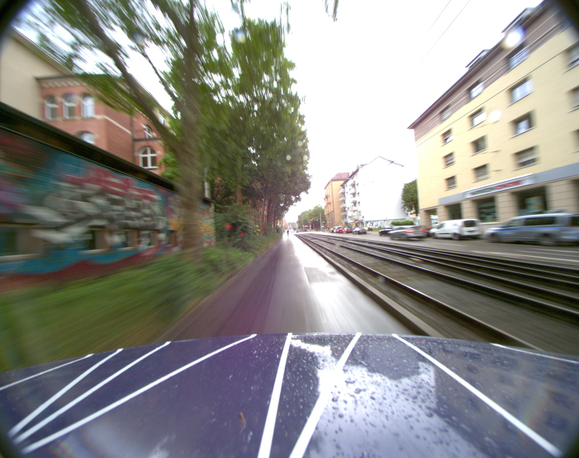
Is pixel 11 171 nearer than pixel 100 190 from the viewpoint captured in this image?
Yes

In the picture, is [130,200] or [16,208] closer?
[16,208]

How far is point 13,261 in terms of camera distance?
5.10m

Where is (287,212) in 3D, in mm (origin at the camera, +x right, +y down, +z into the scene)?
(-993, -5455, 60430)

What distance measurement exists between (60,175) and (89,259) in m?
2.64

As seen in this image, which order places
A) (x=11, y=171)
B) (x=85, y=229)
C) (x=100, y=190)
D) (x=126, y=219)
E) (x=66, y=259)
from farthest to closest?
(x=126, y=219)
(x=100, y=190)
(x=85, y=229)
(x=66, y=259)
(x=11, y=171)

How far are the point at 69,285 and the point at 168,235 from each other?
19.1ft

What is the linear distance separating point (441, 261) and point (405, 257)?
63.7 inches

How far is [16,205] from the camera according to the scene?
4.96 metres

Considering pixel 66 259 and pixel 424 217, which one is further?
pixel 424 217

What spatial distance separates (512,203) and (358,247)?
48.4 feet

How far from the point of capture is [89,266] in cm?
664

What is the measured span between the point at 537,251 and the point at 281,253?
13.4m

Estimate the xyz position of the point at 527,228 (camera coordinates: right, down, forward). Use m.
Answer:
(14.16, -0.17, 12.15)

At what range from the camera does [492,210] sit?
42949 millimetres

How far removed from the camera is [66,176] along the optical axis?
6131mm

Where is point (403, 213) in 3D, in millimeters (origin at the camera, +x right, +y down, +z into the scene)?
(31092, -4817, 56080)

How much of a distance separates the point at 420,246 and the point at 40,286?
1664cm

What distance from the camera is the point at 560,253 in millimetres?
8995

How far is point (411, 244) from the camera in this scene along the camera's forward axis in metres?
13.9

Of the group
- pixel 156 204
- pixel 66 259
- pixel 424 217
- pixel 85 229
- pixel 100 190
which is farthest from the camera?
pixel 424 217

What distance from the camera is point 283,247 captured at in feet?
63.1

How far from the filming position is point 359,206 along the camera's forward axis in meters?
58.7
